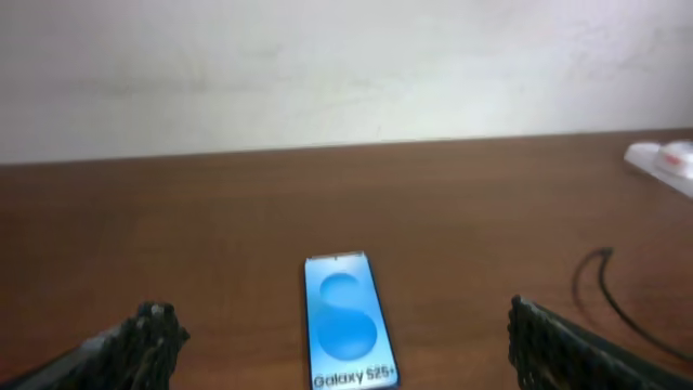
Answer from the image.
forward end effector travel left to the phone at x=352, y=356	0.145 metres.
hand lateral shift for the phone at x=352, y=356	Right: 0.005 metres.
gripper line to the phone at x=352, y=356, vertical (wrist cam)	Down: 0.192 metres.
